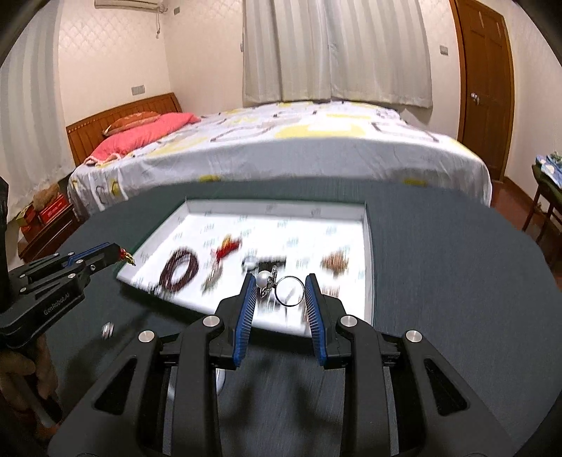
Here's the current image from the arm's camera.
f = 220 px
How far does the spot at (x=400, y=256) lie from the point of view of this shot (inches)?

10.2

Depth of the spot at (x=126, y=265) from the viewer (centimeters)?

26.2

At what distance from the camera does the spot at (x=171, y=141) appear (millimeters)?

932

